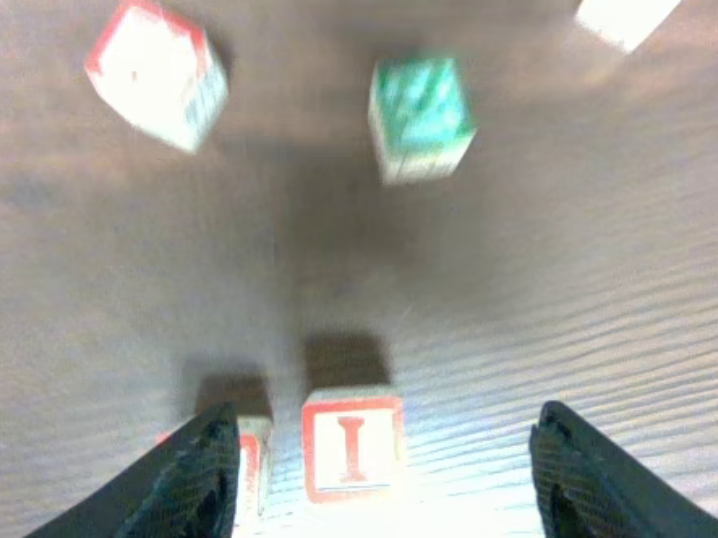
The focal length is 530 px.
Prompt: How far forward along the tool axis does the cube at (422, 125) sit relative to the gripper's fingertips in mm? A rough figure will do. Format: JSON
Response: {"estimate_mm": 104}

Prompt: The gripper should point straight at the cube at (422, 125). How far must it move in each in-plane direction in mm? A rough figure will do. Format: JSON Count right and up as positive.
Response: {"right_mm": 14, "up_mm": 32}

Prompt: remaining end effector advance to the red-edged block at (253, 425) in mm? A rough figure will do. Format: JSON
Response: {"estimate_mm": 61}

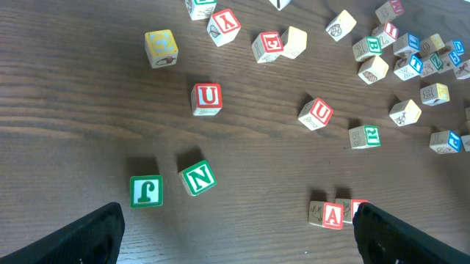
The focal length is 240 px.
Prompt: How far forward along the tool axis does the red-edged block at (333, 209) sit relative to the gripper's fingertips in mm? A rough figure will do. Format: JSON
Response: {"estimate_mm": 157}

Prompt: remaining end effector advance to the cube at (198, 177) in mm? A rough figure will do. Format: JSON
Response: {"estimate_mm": 135}

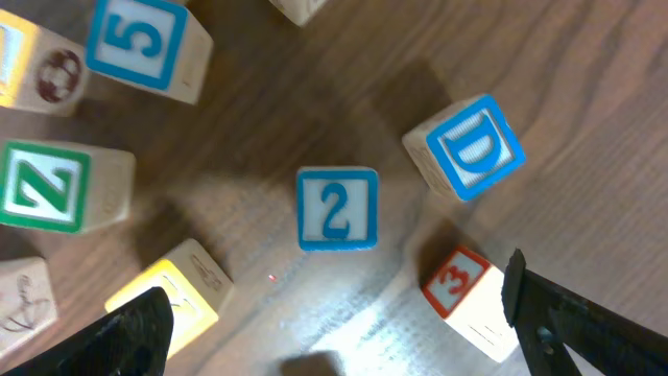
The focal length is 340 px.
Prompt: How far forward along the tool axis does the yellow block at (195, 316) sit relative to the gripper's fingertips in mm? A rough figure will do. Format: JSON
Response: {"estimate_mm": 23}

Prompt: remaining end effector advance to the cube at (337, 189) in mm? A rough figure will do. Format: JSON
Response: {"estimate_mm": 43}

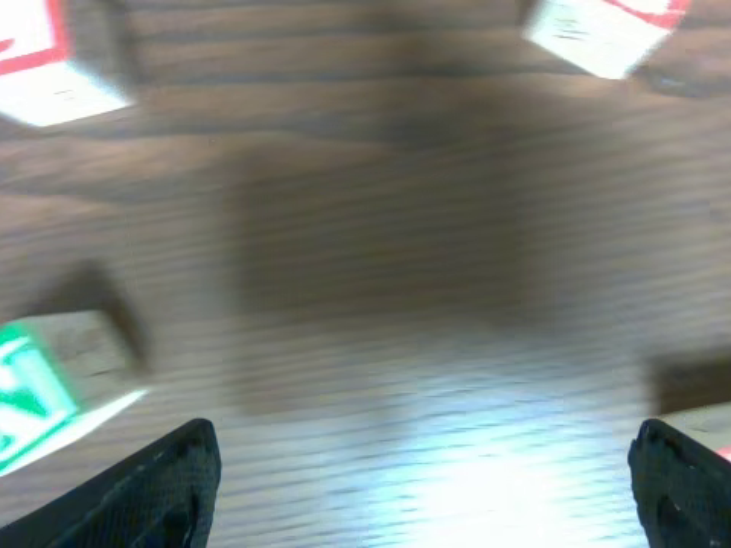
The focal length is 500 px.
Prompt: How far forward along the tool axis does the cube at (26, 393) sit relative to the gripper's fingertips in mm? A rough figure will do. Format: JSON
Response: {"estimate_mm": 22}

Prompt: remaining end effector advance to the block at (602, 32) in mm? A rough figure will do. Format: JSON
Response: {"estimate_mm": 75}

